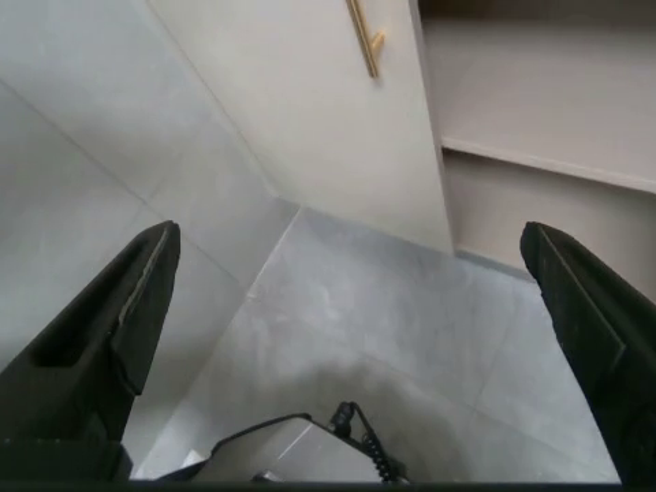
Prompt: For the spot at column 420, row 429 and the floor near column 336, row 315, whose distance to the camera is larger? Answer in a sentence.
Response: When the spot at column 420, row 429 and the floor near column 336, row 315 are compared by camera distance, the farther is the floor near column 336, row 315.

